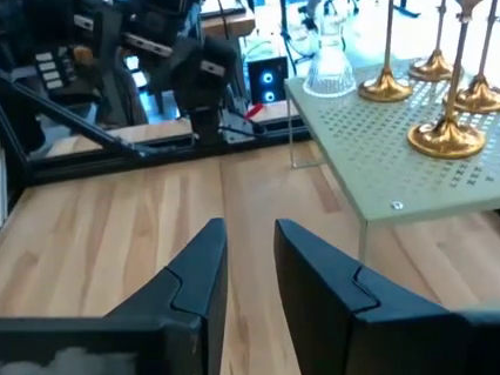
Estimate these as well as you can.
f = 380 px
<question>Tell me which way, left or right, the TCP should go for the tall gold candlestick seen at (x=384, y=89).</question>
<answer>Right.</answer>
<question>Would moving the gripper 20 centimetres in its pointing direction leave it still before the tall gold candlestick seen at (x=384, y=89)?</question>
<answer>Yes.</answer>
<question>Need the left-right offset of the short gold candlestick seen at (x=480, y=99) wrt the fingertips. [centimeters] A rough figure will do. Don't use digits.</question>
<answer>Right by twenty-seven centimetres.</answer>
